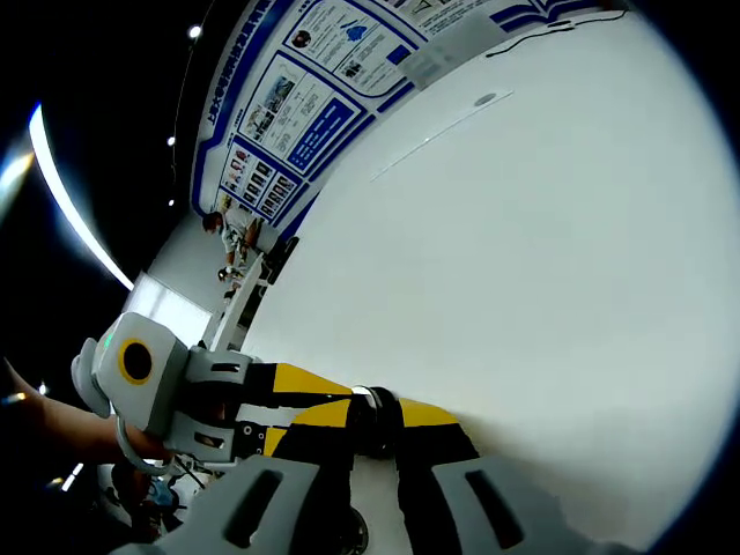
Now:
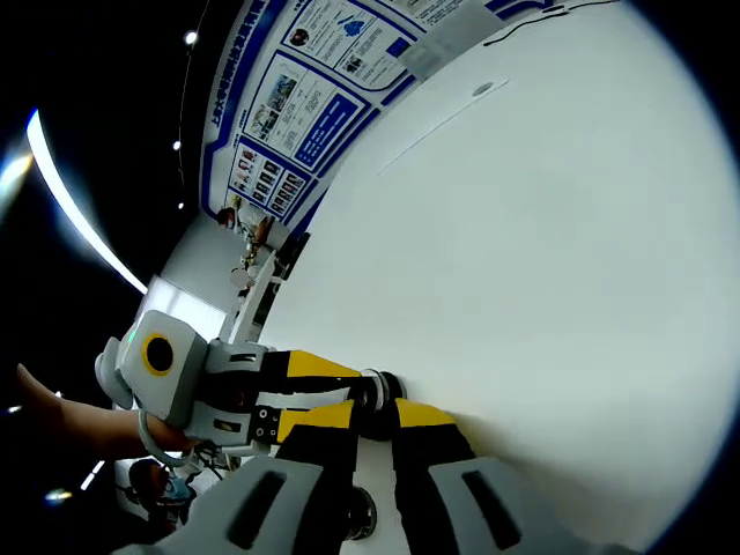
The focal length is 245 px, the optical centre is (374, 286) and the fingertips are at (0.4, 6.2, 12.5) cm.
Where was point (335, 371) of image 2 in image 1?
[325, 388]
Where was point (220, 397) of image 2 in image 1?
[201, 408]
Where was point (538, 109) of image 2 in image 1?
[541, 123]
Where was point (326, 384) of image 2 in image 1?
[315, 400]
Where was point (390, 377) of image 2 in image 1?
[382, 393]
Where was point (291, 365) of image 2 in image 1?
[278, 380]
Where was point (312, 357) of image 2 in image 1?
[300, 372]
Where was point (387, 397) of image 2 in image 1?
[380, 414]
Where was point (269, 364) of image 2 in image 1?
[254, 377]
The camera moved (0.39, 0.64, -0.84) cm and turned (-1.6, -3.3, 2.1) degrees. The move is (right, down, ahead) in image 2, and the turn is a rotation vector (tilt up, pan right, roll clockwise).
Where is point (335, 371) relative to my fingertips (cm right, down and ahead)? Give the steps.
Match in image 1: (325, 388)
Lens distortion: too large to triangulate
Depth ≈ 13.9 cm
Right of the camera ≈ -2.3 cm
Down from the camera ≈ 5.1 cm
From the fingertips = (right, down, depth) - fingertips = (-2.3, 5.1, 13.9) - (0.4, 6.2, 12.5) = (-2.7, -1.1, 1.4) cm
If I closed now, would that point be between the fingertips? maybe
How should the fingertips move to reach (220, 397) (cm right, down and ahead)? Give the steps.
Match in image 1: (201, 408)
Lens distortion: too large to triangulate
Depth ≈ 13.2 cm
Right of the camera ≈ -10.7 cm
Down from the camera ≈ 7.7 cm
From the fingertips = (right, down, depth) - fingertips = (-10.7, 7.7, 13.2) - (0.4, 6.2, 12.5) = (-11.1, 1.5, 0.7) cm
If I closed now, would that point be between the fingertips? no
